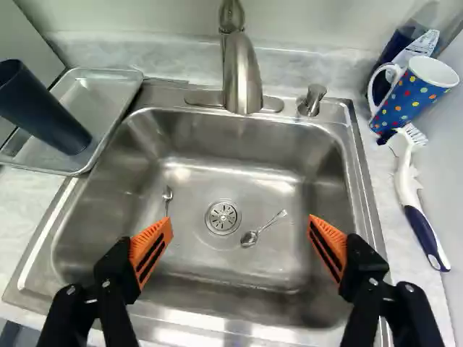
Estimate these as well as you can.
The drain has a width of 10.7 centimetres.
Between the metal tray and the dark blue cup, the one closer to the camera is the dark blue cup.
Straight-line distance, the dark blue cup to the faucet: 31.7 centimetres.
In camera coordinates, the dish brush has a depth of 31.5 centimetres.
